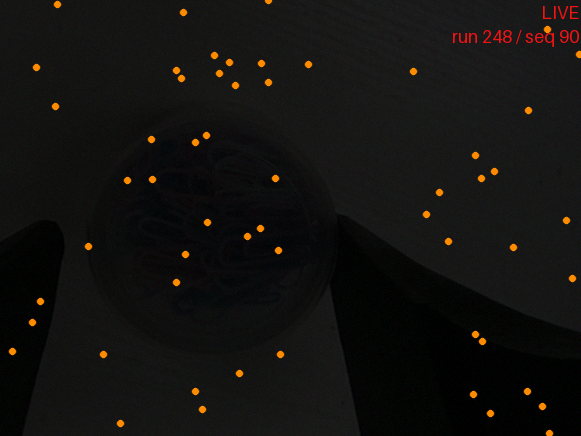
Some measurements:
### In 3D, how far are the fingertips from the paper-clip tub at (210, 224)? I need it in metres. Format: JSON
{"estimate_m": 0.013}

